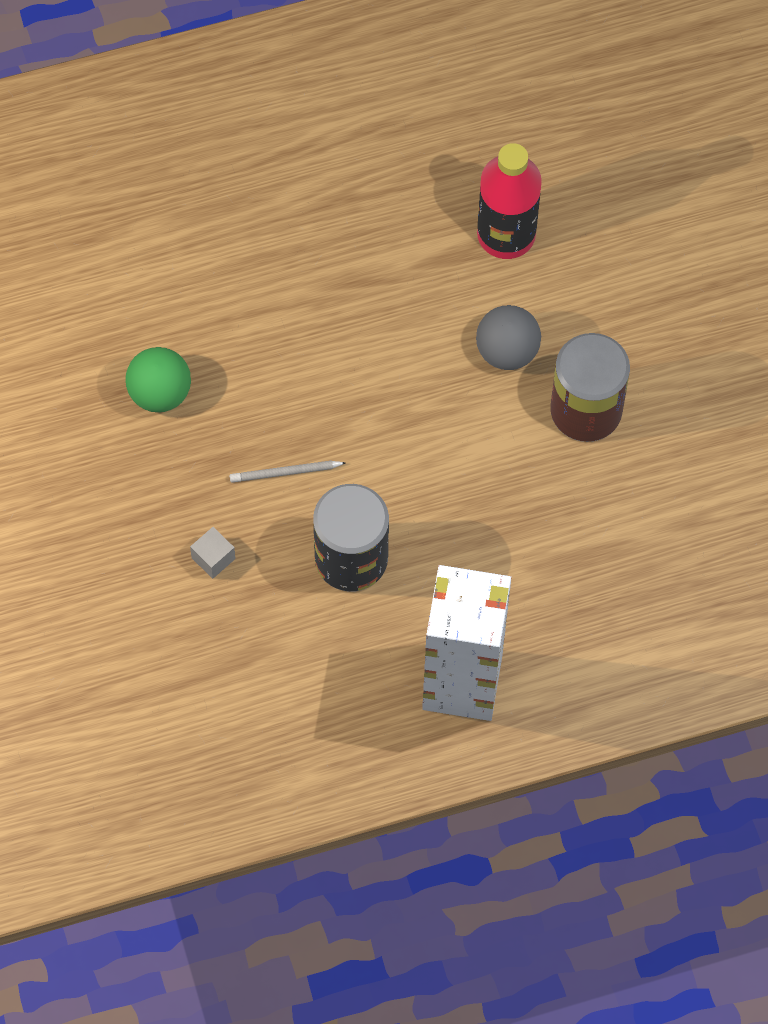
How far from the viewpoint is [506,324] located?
132.54 inches

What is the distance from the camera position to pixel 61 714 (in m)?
3.273

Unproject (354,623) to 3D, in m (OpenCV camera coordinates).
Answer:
(-0.029, 0.111, 3.312)

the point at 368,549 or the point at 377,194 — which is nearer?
the point at 368,549

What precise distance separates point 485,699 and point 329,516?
0.769 feet

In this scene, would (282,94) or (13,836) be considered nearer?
(13,836)

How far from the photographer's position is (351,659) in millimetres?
3297

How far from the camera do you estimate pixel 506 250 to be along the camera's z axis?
3451mm

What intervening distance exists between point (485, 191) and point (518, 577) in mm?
394

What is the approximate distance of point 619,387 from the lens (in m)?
3.295

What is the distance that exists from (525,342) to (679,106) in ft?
1.170

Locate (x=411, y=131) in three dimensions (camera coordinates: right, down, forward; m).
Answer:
(0.029, -0.405, 3.527)

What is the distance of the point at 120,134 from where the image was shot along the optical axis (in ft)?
11.560

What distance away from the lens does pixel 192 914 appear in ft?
12.907

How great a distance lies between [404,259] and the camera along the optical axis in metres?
3.469

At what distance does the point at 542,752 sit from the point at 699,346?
0.474 metres
